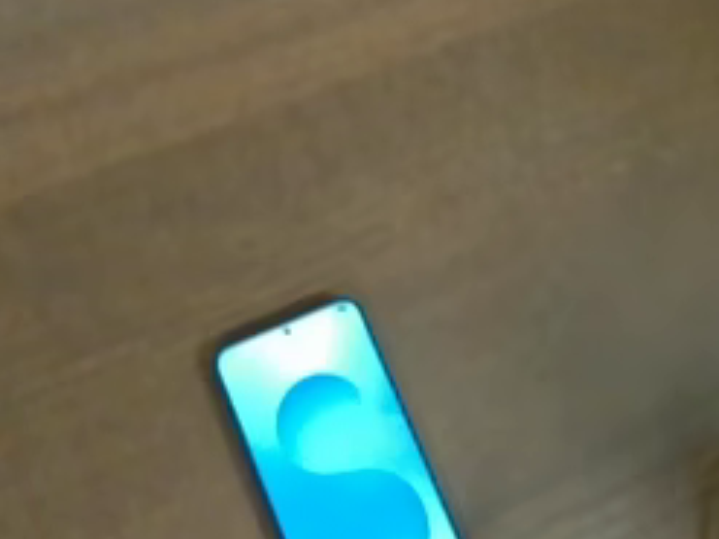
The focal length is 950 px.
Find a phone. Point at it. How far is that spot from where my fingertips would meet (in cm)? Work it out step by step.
Where the fingertips would meet: at (389, 497), depth ≈ 9.5 cm
Phone: at (327, 435), depth ≈ 43.8 cm
Ahead = object depth − fingertip depth = 43.8 − 9.5 = 34.3 cm
Right of the fingertips ≈ -3.2 cm
Down from the fingertips ≈ 9.2 cm
Straight-line distance = √(ahead² + right² + down²) = √(34.3² + (-3.2)² + 9.2²) = 35.7 cm
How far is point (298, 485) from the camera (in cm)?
42.9
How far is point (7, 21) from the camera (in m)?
0.470
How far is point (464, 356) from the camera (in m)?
0.474
